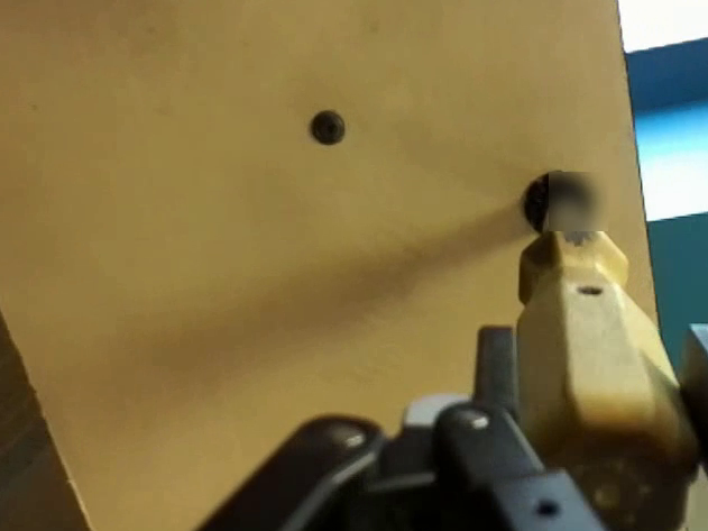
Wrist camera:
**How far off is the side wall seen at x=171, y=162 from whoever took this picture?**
approximately 36.0 cm

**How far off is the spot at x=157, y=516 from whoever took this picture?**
approximately 42.6 cm

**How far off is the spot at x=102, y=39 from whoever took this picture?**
approximately 34.9 cm

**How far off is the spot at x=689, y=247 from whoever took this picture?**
approximately 210.8 cm

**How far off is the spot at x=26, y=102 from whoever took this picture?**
approximately 36.5 cm

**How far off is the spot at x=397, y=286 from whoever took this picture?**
approximately 35.8 cm

